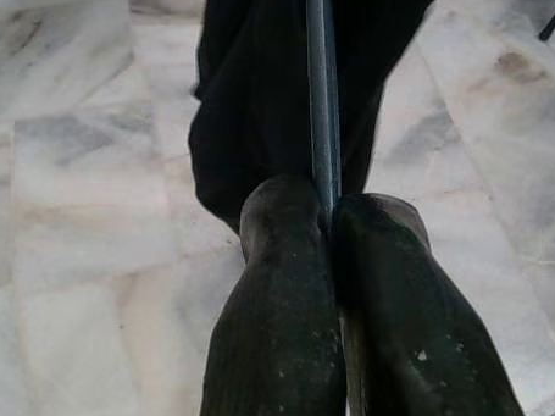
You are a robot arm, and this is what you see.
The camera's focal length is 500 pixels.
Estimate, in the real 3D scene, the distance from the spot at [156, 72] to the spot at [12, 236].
Somewhere around 0.415m.
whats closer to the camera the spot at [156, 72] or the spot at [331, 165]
Closer: the spot at [331, 165]
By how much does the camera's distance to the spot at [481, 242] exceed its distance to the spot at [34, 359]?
Around 0.125m, I think.
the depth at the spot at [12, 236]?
I'd estimate 0.855m.
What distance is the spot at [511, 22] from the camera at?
It's 1.139m away.
